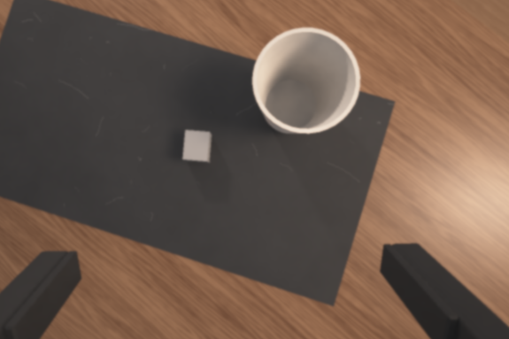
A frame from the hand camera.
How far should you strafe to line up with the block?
0.030 m left, approximately.
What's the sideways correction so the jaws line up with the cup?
0.075 m right, roughly.
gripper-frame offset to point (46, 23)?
0.189 m left, 0.103 m up and 0.279 m forward in the gripper frame.
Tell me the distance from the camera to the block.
About 0.308 m.
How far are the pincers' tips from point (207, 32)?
0.285 m away.
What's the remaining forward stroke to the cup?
Close to 0.235 m.
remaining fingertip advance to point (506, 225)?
Still 0.190 m.
